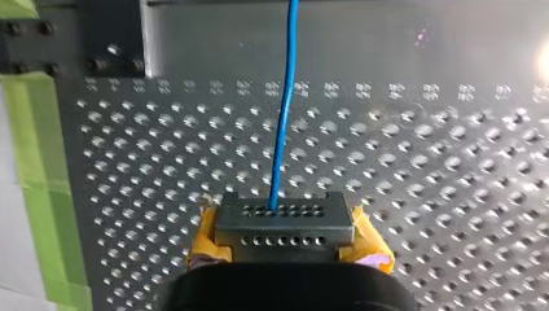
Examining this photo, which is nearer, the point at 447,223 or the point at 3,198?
the point at 447,223

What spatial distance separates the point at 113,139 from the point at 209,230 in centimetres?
21.3

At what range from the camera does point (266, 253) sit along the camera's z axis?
119 mm

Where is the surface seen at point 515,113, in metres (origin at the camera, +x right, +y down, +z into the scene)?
(0.141, -0.031, 0.231)

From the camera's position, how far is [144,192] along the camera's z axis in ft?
1.025

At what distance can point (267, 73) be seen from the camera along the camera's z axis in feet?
0.851

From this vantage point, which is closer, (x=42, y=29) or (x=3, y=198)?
(x=42, y=29)

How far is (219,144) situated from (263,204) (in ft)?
0.536

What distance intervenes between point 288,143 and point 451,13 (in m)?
0.125

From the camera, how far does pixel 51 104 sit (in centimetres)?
30.8

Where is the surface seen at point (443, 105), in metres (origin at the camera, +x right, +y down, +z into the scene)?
(0.102, -0.037, 0.239)

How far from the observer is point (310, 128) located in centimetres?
26.4

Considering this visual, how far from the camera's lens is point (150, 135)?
295 millimetres

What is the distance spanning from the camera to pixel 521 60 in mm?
222

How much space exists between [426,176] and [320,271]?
193 mm

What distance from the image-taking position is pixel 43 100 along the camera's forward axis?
0.308 meters

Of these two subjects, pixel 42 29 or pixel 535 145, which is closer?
pixel 535 145
